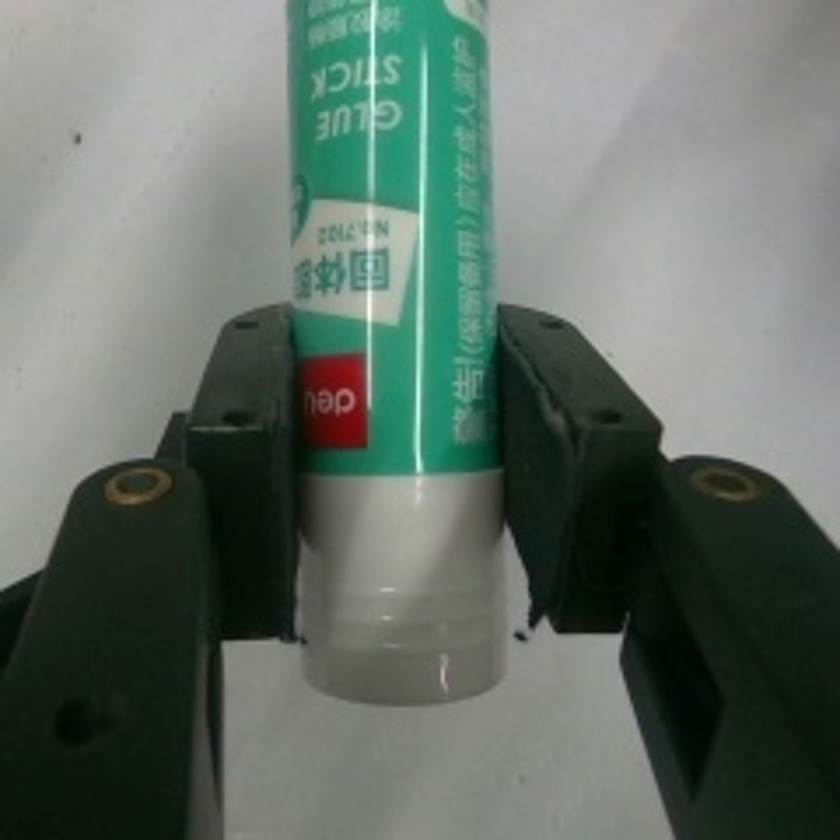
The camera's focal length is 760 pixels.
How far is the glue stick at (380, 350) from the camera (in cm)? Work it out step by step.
Actual span ≈ 2.4 cm
Endpoints: (300, 353), (492, 348)
Span in pixels = √((492 − 300)² + (353 − 348)²) = 192 px
Distance = focal length × actual span ÷ span in pixels = 760 × 2.4 ÷ 192 = 9.5 cm
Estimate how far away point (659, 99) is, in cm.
15.0
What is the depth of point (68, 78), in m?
0.15
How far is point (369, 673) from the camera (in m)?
0.09
